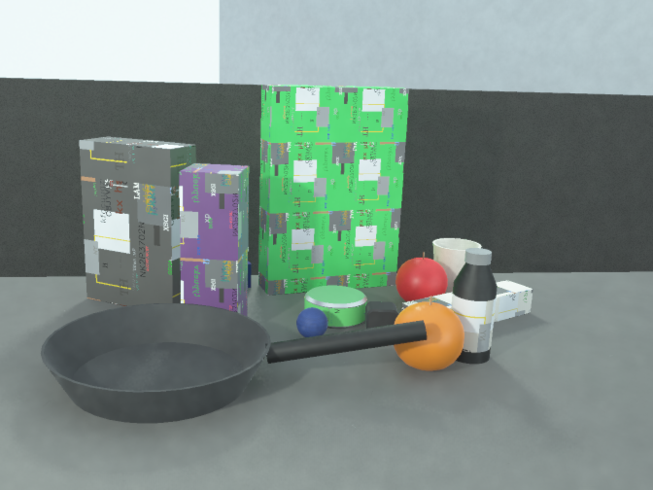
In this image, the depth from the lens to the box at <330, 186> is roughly 102.9 cm.
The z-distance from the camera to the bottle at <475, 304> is 81.3 cm.
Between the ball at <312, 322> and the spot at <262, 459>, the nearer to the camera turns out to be the spot at <262, 459>.
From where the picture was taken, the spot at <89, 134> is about 135.6 cm away.
